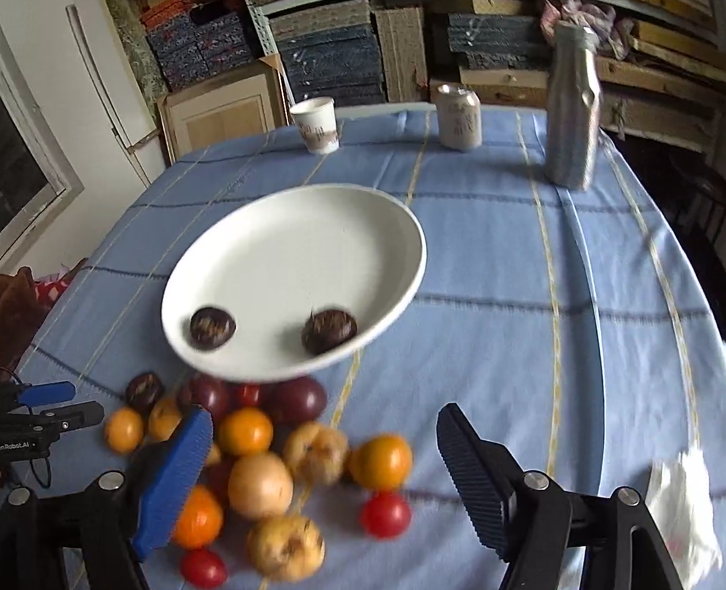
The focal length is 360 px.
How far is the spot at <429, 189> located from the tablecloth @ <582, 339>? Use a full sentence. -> The vector from the spot at <429, 189> to the tablecloth @ <582, 339> has a length of 25.9cm.
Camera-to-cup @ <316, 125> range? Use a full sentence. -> The estimated depth of the cup @ <316, 125> from the camera is 51.3cm.
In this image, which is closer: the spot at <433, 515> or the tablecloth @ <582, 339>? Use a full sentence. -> Between the spot at <433, 515> and the tablecloth @ <582, 339>, the one more in the foreground is the spot at <433, 515>.
